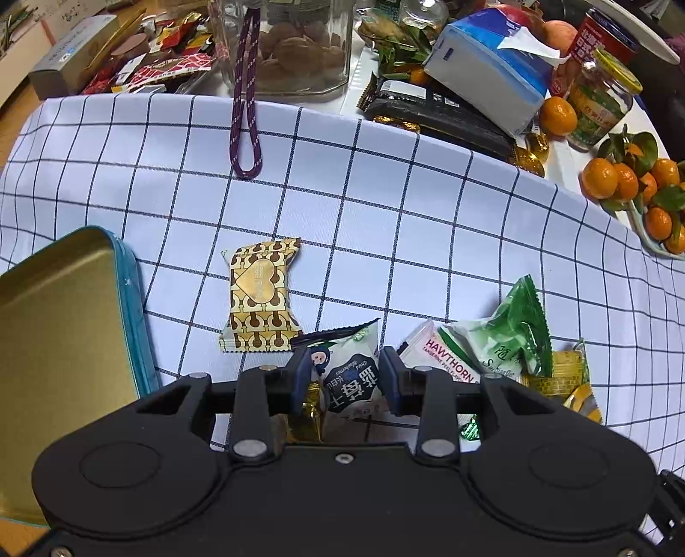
Am I right that point (567, 404) is closer to the camera than point (594, 195), or not? Return a boolean.
True

In three-dimensional space, how far apart are point (241, 124) and point (314, 94)? Use a full sentence.
Point (241, 124) and point (314, 94) sit about 96 mm from each other.

Between point (451, 334) and point (322, 97), what's the distance? Tell me briefly.
Straight-line distance, point (451, 334) to point (322, 97): 226 mm.

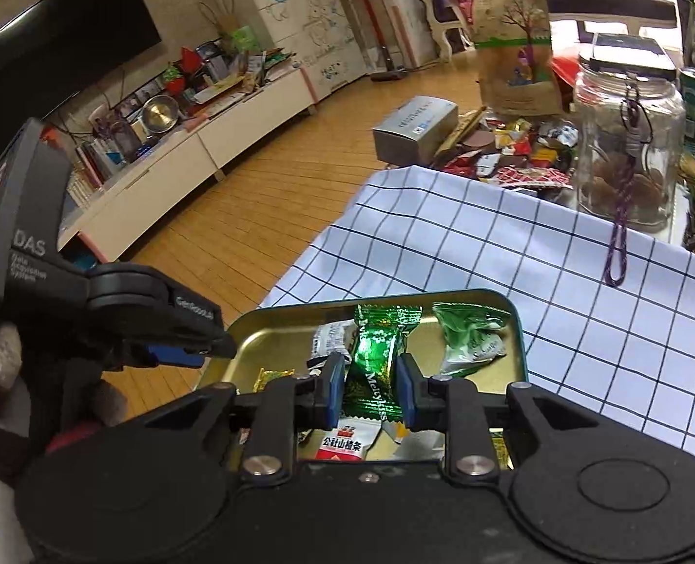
Am I right that point (346, 125) is closer to the camera than point (643, 231), or not? Return a boolean.
False

In three-dimensional space, how far apart are point (276, 237) and point (492, 249)? Use a full sentence.
Point (276, 237) and point (492, 249) sit about 913 mm from each other.

Between point (643, 231) and point (345, 144), what's the distance? Tell me briefly.
Straight-line distance, point (643, 231) to point (345, 144): 1376 mm.

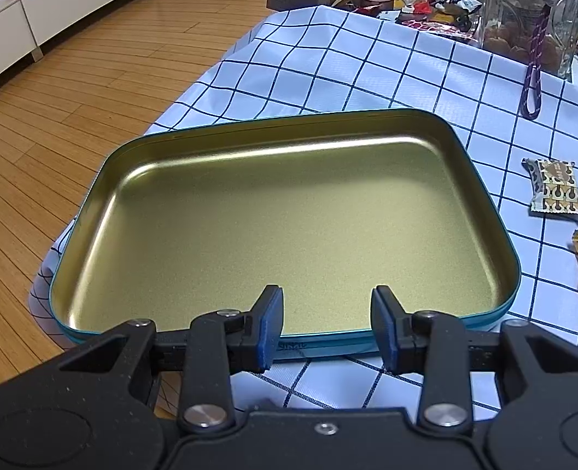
Am I right that point (432, 135) is closer to the camera than point (514, 418), or not? Return a boolean.
False

In three-dimensional space, how far apart are point (514, 418) and point (98, 133)? Use a full sentence.
Point (514, 418) and point (98, 133) sit about 1105 mm from each other.

Between point (278, 197) and point (432, 135), what's the distance? Tell me briefly.
Straight-line distance, point (278, 197) to point (432, 135): 149 mm.

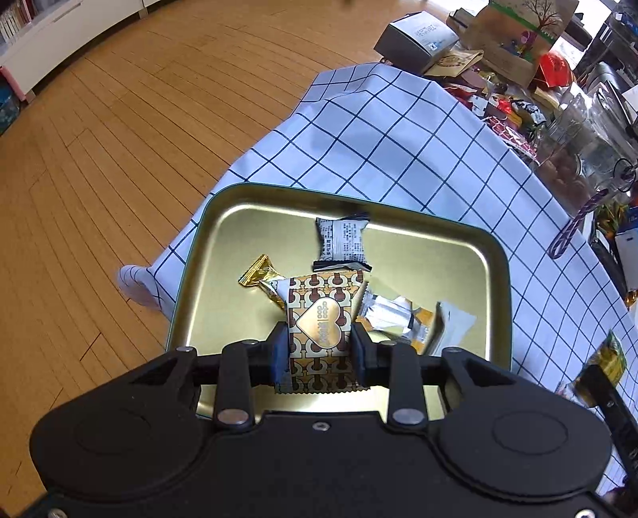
Am I right that point (187, 374) is closer to the camera than point (383, 150), or not? Return a boolean.
True

In three-dimensional space, how far apart are point (187, 374) and point (127, 462)? Use a full sentence.
Point (187, 374) and point (127, 462) sit about 39 mm from each other.

Between point (383, 150) and point (121, 384), what's the distance? Tell me briefly.
Straight-line distance, point (383, 150) to point (121, 384): 312 mm.

